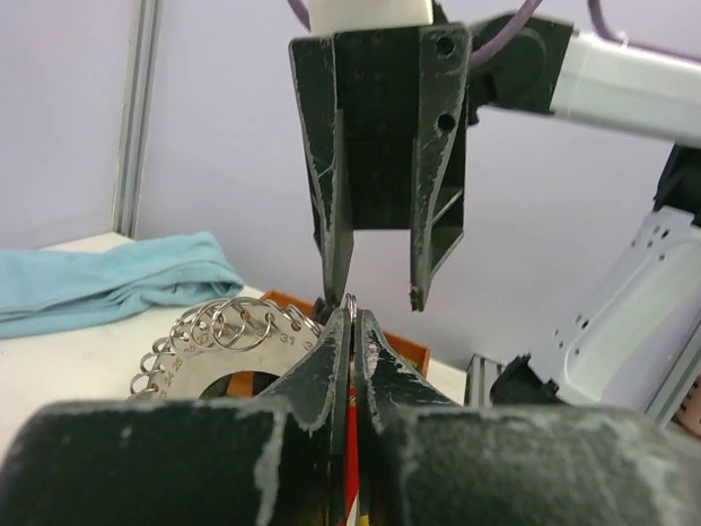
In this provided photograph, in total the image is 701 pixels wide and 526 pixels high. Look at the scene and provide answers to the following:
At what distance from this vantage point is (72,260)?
59.8 cm

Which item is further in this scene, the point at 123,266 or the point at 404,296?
the point at 404,296

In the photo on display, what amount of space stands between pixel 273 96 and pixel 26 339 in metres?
0.504

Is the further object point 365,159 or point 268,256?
point 268,256

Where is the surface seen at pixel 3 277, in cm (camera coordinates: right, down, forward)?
(-41.5, 1.7, 53.1)

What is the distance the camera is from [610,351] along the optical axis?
15.39 inches

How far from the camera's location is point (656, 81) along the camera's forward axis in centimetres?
30.3

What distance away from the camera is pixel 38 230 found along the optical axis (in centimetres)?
73.0

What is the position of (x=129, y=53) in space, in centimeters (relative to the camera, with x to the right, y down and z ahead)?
(-39.0, -36.9, 77.6)

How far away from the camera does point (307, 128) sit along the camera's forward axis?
20.0cm

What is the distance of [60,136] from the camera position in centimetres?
70.8

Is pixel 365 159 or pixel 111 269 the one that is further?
pixel 111 269

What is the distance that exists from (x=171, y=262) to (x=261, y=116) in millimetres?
296

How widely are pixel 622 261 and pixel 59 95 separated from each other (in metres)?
0.800

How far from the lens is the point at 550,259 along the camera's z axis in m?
0.688

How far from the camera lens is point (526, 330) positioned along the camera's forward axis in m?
0.729

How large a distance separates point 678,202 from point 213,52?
721mm
